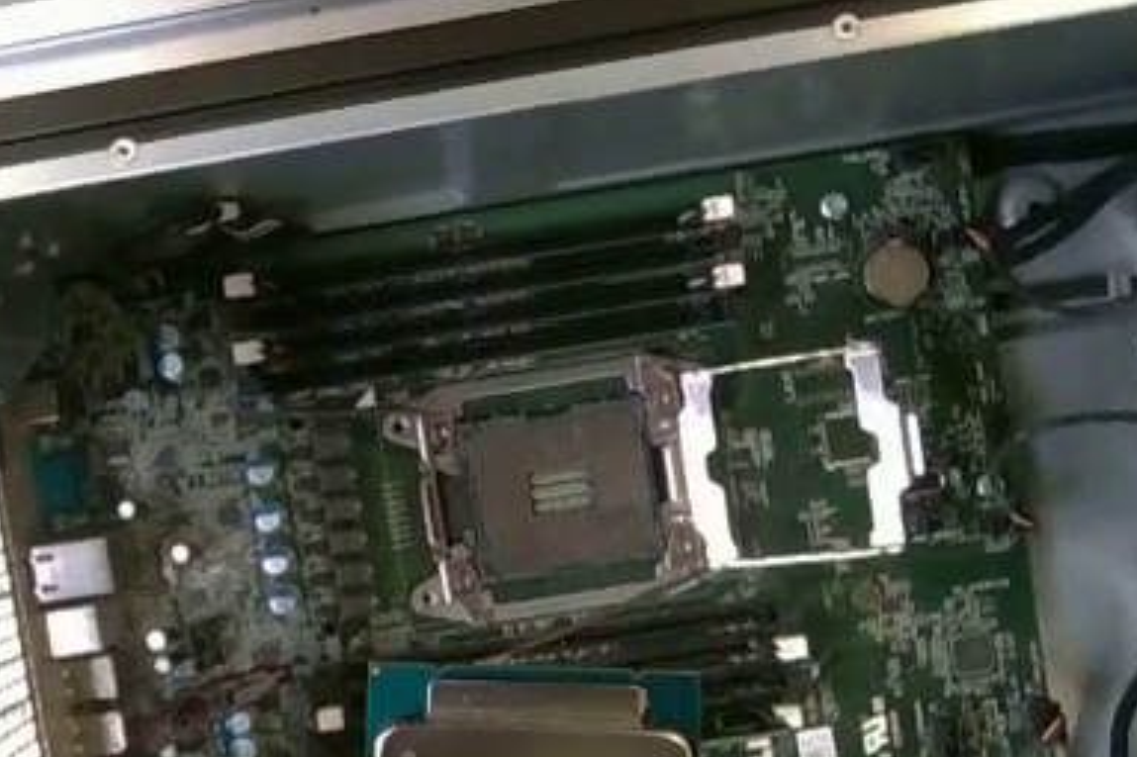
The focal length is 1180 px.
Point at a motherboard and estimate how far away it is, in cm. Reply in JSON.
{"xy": [672, 423], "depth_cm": 36.6}
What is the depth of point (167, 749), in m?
0.368
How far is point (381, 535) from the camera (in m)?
0.374
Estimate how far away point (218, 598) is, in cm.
37.5
